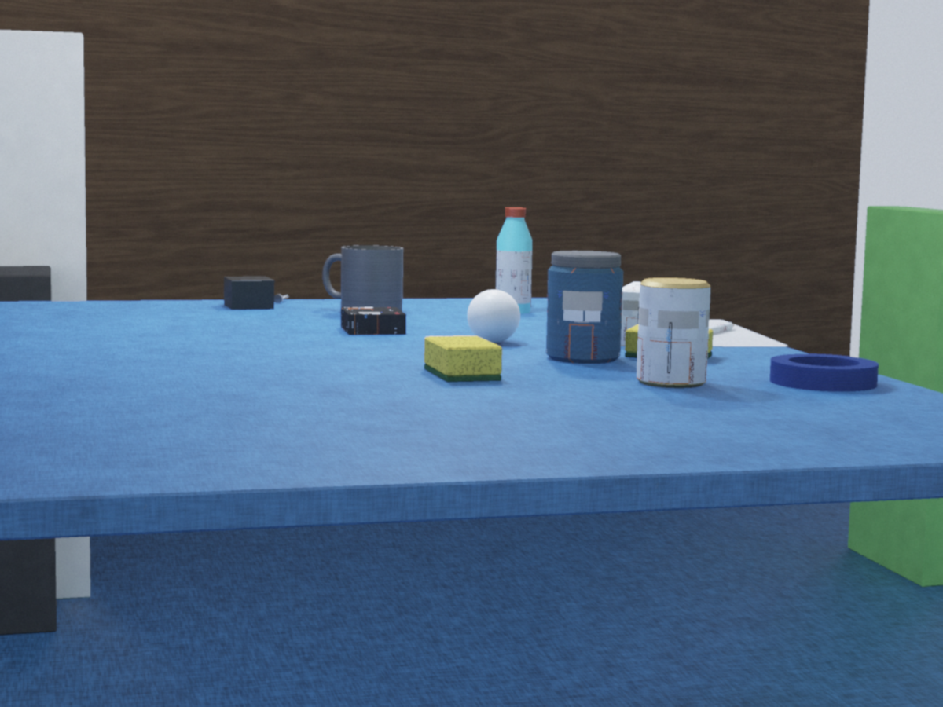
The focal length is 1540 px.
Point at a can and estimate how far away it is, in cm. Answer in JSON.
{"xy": [673, 332], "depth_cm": 160.5}
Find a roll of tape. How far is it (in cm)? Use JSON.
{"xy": [823, 377], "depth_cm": 161.7}
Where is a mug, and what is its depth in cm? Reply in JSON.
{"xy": [368, 276], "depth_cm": 218.7}
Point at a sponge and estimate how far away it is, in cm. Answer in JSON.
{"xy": [463, 358], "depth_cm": 162.5}
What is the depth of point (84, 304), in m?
2.28
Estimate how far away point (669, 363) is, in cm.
161.0
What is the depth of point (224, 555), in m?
4.08
